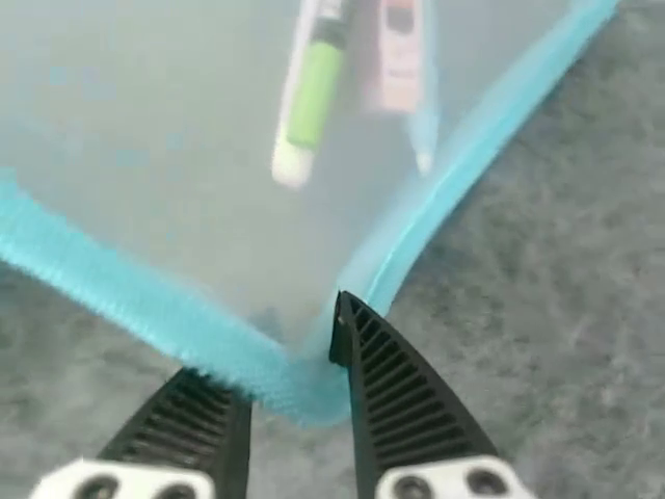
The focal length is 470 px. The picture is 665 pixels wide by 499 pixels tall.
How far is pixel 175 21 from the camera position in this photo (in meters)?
0.16

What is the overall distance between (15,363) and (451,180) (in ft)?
0.55

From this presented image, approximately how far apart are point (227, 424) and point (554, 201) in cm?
14.4

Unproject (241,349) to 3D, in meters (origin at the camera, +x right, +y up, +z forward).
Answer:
(-0.023, -0.022, 0.104)

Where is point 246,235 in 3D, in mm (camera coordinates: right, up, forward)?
(-33, 5, 160)

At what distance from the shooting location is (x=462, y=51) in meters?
0.17

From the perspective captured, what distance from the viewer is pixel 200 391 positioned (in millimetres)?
95

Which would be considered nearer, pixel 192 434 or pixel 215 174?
pixel 192 434

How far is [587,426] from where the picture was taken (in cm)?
18.2

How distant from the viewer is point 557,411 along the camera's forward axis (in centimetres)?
18.1

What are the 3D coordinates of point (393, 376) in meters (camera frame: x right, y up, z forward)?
(0.011, -0.027, 0.098)

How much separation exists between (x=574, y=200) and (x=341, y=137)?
0.09m

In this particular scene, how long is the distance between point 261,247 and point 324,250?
0.86 inches

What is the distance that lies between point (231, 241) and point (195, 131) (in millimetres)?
38

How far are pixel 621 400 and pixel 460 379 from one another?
6.5 cm

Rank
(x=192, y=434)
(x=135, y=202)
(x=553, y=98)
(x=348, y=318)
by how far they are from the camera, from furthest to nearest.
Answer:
(x=553, y=98) > (x=135, y=202) > (x=348, y=318) > (x=192, y=434)

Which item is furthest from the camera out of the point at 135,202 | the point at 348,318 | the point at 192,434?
the point at 135,202

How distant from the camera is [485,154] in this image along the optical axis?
173mm

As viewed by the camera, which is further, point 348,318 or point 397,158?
point 397,158

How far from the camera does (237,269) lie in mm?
159

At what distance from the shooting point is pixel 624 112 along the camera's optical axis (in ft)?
0.58

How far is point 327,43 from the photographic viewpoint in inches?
6.54
